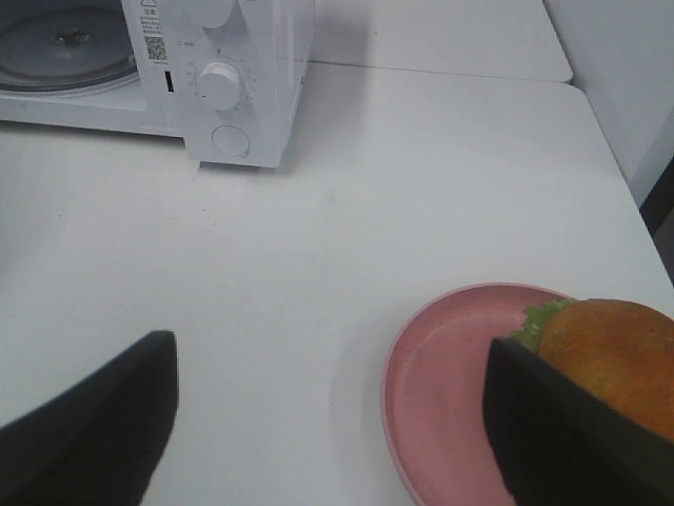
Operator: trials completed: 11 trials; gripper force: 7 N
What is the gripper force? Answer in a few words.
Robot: 7 N
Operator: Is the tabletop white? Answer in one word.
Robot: Yes
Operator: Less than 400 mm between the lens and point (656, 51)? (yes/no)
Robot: No
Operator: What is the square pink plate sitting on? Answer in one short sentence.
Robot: The pink plate is round, not square, and it sits on a white table.
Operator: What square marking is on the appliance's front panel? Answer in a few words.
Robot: A black-and-white QR code
